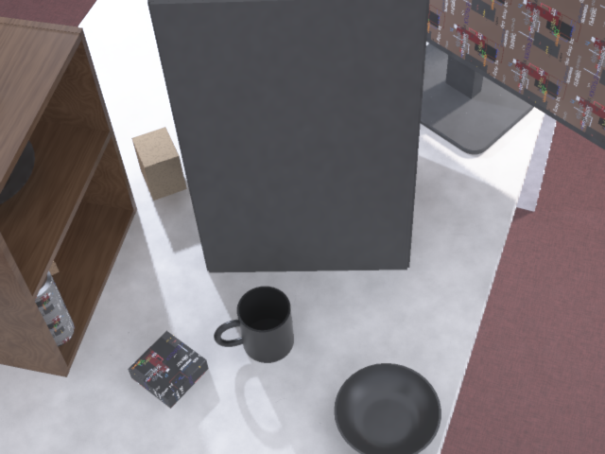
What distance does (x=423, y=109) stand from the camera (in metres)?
1.579

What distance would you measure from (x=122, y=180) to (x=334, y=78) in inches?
17.87

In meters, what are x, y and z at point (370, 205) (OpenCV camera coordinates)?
(0.089, -0.028, 1.286)

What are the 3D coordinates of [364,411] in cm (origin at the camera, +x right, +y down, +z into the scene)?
(8.1, 24.2, 127.3)

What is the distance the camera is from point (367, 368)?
1.277 meters

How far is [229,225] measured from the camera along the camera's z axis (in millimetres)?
1326

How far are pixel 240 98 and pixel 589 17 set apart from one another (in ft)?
1.609

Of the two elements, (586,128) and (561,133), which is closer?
(586,128)

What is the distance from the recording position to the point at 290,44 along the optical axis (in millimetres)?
1059

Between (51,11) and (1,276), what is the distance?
1745mm

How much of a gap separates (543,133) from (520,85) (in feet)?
1.929

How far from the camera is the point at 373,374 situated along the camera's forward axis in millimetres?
1282

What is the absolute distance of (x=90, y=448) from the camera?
49.78 inches

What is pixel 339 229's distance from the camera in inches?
52.34

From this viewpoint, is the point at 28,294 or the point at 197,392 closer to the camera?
the point at 28,294

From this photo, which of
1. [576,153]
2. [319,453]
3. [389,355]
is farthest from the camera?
[576,153]

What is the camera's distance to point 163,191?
149.6 centimetres
